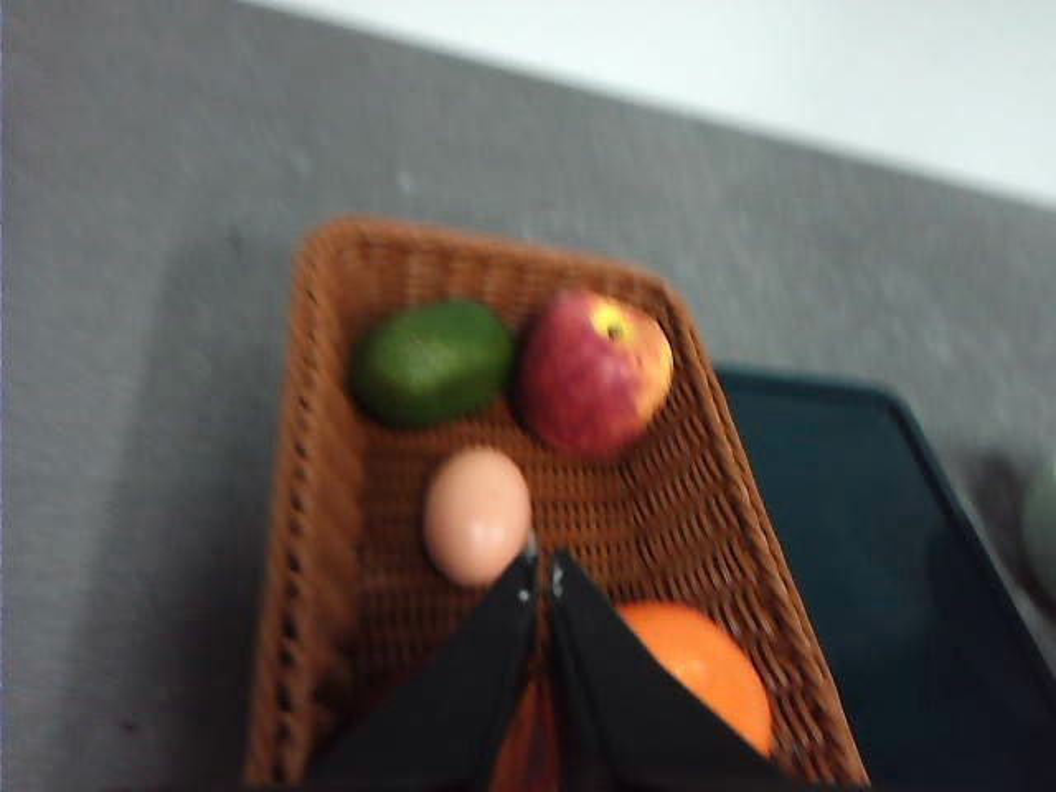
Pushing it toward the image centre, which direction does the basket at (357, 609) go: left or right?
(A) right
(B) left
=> (A)
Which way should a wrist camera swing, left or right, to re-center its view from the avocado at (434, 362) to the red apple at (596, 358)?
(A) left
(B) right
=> (B)
